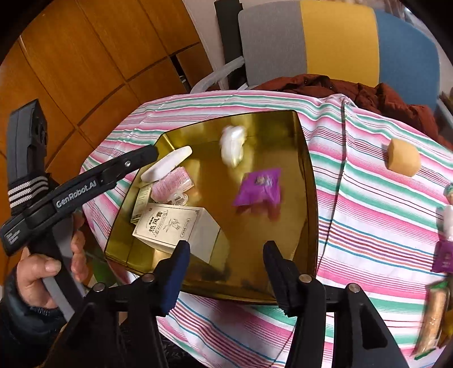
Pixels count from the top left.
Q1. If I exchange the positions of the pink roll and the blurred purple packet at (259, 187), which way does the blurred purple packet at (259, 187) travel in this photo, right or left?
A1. left

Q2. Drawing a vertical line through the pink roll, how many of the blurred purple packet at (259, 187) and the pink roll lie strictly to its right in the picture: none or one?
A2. one

